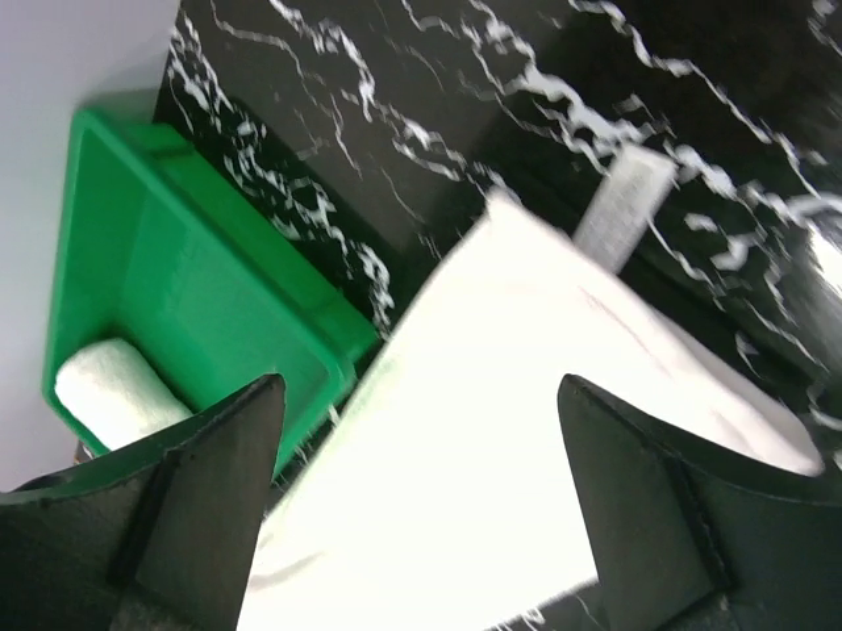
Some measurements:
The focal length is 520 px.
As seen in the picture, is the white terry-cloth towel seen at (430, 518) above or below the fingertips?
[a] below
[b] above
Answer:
[a]
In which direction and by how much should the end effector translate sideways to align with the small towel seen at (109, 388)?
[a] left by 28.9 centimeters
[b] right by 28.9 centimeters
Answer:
[a]
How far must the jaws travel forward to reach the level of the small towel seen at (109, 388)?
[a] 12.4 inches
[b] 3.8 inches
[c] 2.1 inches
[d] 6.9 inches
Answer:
[d]
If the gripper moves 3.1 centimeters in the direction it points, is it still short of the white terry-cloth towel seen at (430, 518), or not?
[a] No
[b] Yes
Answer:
[b]
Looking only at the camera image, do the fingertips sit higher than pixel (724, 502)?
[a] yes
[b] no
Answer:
[a]
